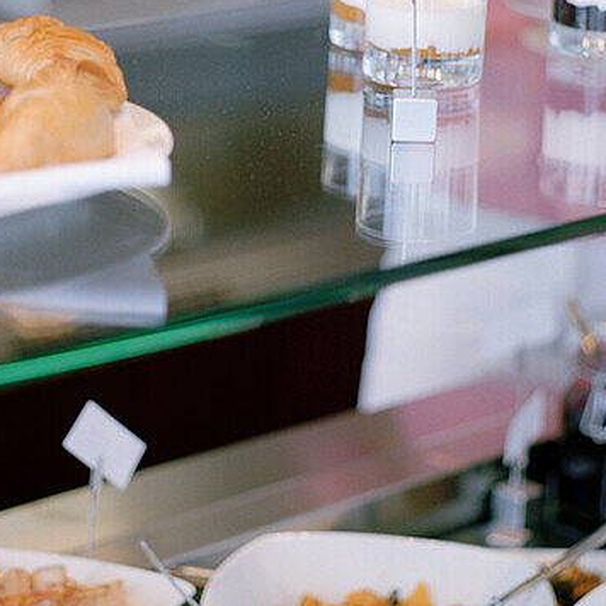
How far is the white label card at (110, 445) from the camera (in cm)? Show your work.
Opposite edges: (74, 422), (135, 471)
Actual size: about 4.6 cm
Size in pixels = sqrt((135 - 74)^2 + (471 - 422)^2) = 78 px
Focal length: about 2080 px
Distance = focal length * actual size / size in pixels = 2080 * 4.6 / 78 = 122.7 cm
